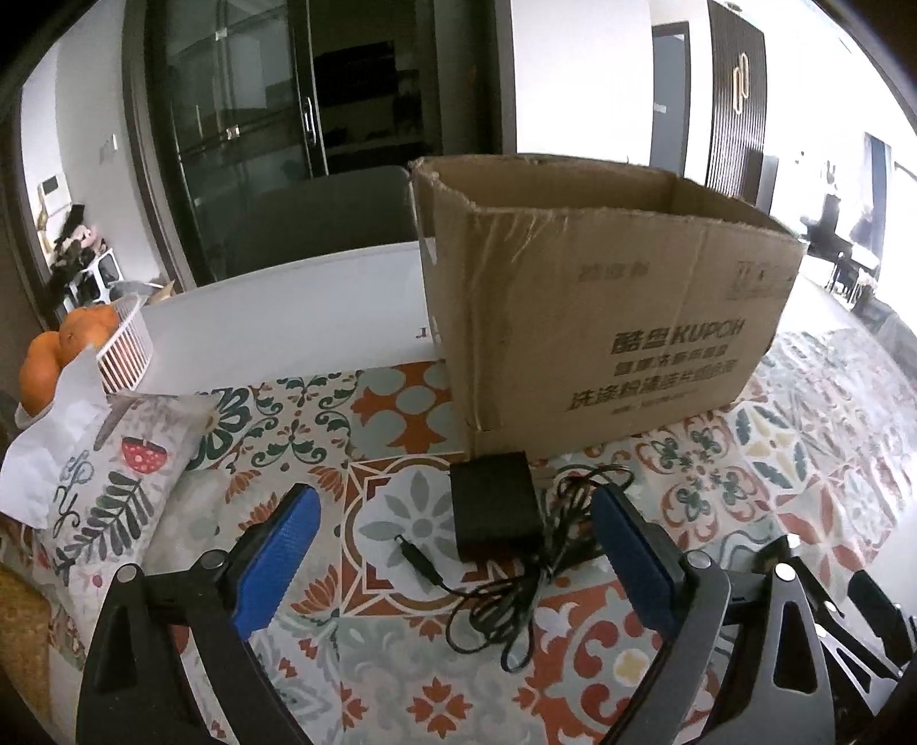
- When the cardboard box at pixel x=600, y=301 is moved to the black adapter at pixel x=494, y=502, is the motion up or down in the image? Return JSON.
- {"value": "down"}
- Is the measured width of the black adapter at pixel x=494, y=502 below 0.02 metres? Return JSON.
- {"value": false}
